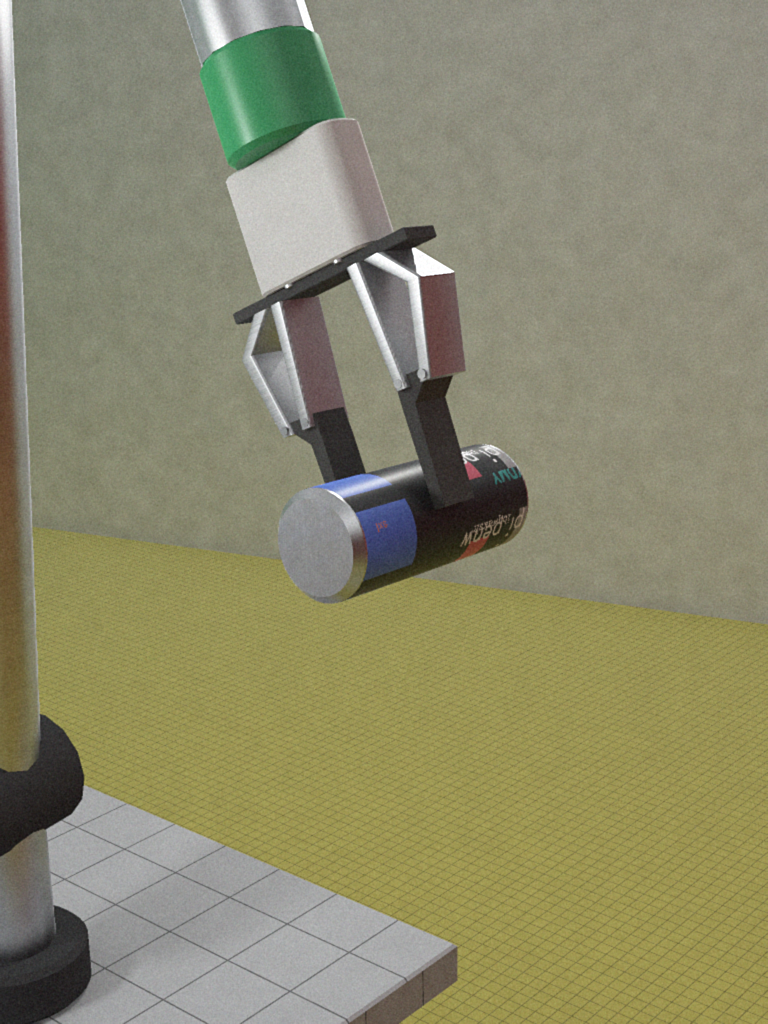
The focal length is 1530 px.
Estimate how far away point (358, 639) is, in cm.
400.6
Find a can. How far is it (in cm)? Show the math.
Pixel: (396, 525)
Opposite edges: (388, 467), (418, 574)
Size in the image = sqrt((418 - 388)**2 + (574 - 467)**2) = 111 px
Real size ~ 5.2 cm
Depth = focal length * real size / size in the image = 1530 * 5.2 / 111 = 71.7 cm
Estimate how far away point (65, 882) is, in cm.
110.7
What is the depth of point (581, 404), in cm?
411.4
